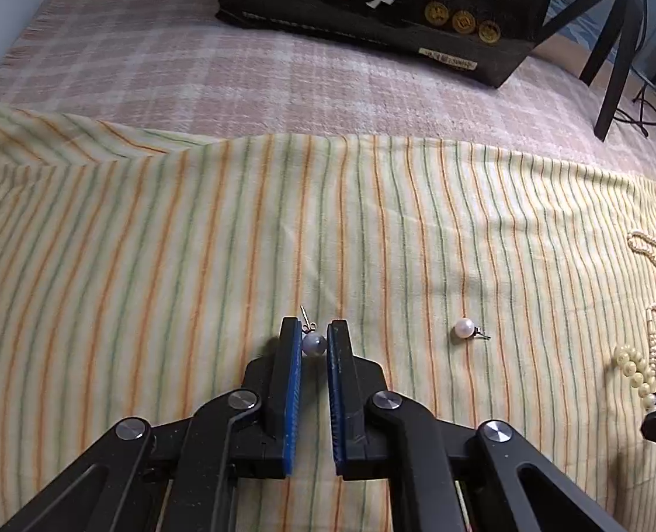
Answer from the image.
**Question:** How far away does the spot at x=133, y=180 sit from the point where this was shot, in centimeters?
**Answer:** Roughly 13.9 cm.

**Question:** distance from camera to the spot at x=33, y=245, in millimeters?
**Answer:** About 117 mm.

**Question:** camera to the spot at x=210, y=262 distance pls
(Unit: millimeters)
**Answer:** The depth is 133 mm.

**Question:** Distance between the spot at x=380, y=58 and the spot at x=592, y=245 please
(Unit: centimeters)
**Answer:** Approximately 18.7 cm.

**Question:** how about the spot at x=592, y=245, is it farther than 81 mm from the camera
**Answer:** yes

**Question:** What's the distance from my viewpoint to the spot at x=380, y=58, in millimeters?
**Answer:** Maybe 216 mm.

